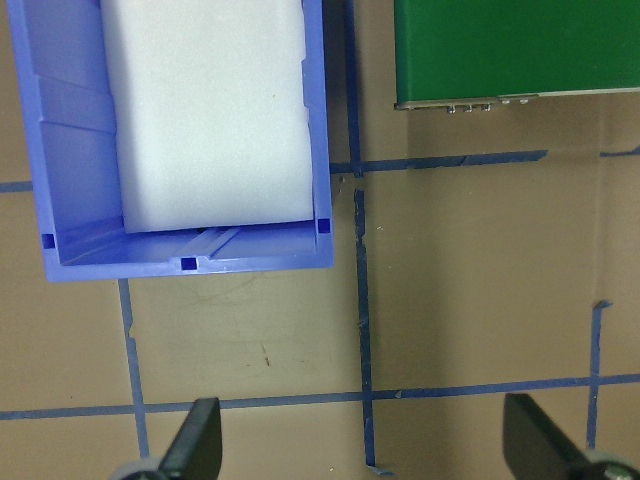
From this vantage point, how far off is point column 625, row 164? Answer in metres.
0.444 metres
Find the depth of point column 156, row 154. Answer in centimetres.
41.1 centimetres
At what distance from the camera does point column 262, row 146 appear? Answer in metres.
0.411 metres
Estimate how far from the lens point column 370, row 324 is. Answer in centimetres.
47.3 centimetres
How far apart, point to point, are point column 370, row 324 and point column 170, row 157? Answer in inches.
9.9 inches
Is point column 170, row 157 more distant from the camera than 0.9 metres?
Nope
